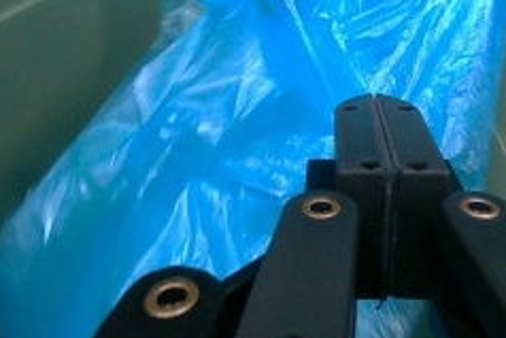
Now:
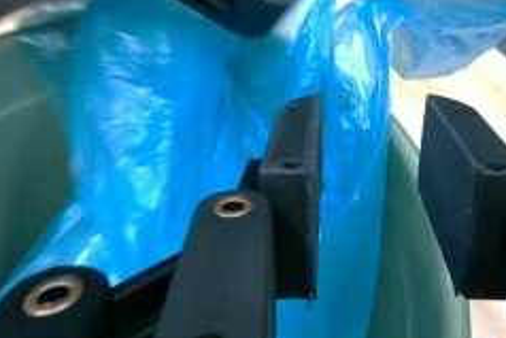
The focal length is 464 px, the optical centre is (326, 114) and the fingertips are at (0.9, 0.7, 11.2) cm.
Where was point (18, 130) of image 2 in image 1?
[114, 1]
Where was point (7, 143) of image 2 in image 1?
[101, 9]
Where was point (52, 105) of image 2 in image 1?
out of view
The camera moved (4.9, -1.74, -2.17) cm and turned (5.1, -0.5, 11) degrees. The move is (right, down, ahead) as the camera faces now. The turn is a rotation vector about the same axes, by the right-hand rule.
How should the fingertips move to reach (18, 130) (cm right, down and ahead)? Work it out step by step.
In image 1: (114, 1)
Lens distortion: small
Corrected for the turn = (114, 1) rotated by (-5.1, 0.5, -11) degrees = (108, 85)
Parallax in x = 108 - 18 = 90 px
Pixels from centre = 108 - 326 = -218 px
Depth = (focal length · move right - pixels from centre · move ahead) / parallax = (464 · 4.9 - (-218) · (-2.17)) / 90 = (2273.6 - 473.06) / 90 = 1800.54 / 90 = 20.0 cm
Right of the camera = (x - centre x) · depth / focal length = (18 - 326) · 20.0 / 464 = -13.3 cm
Down from the camera = (y - centre y) · depth / focal length = (130 - 114) · 20.0 / 464 = 0.7 cm
Offset = (right, down, depth) - fingertips = (-13.3, 0.7, 20.0) - (0.9, 0.7, 11.2) = (-14.2, 0.0, 8.8) cm
Is that point where the fingertips would close? no
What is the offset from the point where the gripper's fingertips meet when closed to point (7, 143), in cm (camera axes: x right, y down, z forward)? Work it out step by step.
In image 1: (101, 9)
Lens distortion: small
Corrected for the turn = (101, 9) rotated by (-5.1, 0.5, -11) degrees = (97, 95)
Parallax in x = 97 - 7 = 90 px
Pixels from centre = 97 - 326 = -229 px
Depth = (focal length · move right - pixels from centre · move ahead) / parallax = (464 · 4.9 - (-229) · (-2.17)) / 90 = (2273.6 - 496.93) / 90 = 1776.67 / 90 = 19.7 cm
Right of the camera ≈ -13.7 cm
Down from the camera ≈ 1.3 cm
Offset = (right, down, depth) - fingertips = (-13.7, 1.3, 19.7) - (0.9, 0.7, 11.2) = (-14.6, 0.6, 8.5) cm
Is that point where the fingertips would close? no
